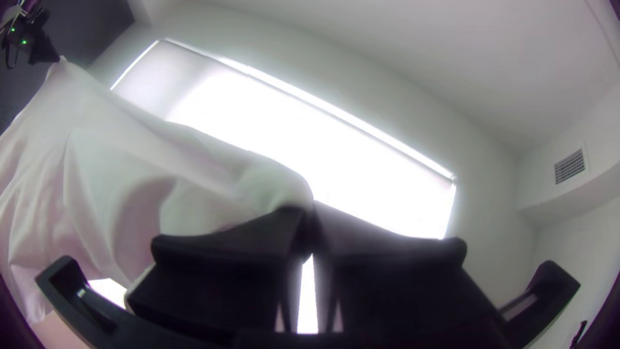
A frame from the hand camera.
Question: Quick one: depth of pixel x=343, y=137? I need it in cm. Answer in a sentence.
Answer: The depth is 89.7 cm.

Question: Looking at this photo, what's the depth of pixel x=296, y=57? I need it in cm. Tell me briefly.
Answer: Maybe 104.2 cm.

Question: Is pixel x=248, y=13 less than 60 cm from the camera? (Y/N)
Answer: N.

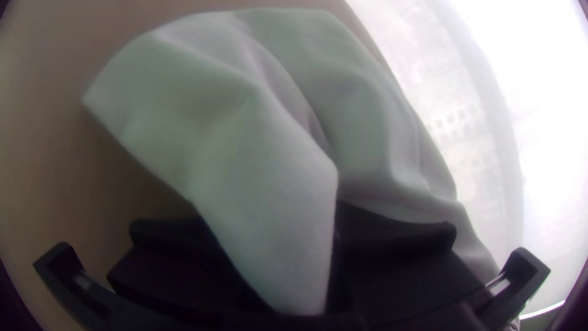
Question: Quick one: depth of pixel x=435, y=82? I need it in cm. Answer in a sentence.
Answer: The depth is 35.5 cm.

Question: Looking at this photo, what's the depth of pixel x=449, y=21? I need it in cm. Tell me briefly.
Answer: Maybe 30.6 cm.

Question: Is pixel x=352, y=22 less than 10 cm from the camera? (Y/N)
Answer: N.

